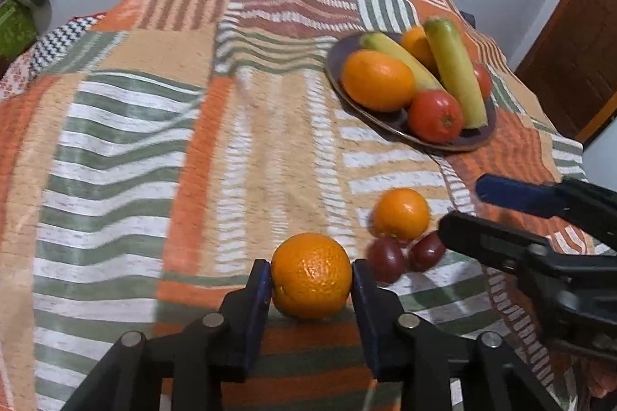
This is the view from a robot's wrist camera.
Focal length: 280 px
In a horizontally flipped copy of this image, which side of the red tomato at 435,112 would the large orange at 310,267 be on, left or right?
right
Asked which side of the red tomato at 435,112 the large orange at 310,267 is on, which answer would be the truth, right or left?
left
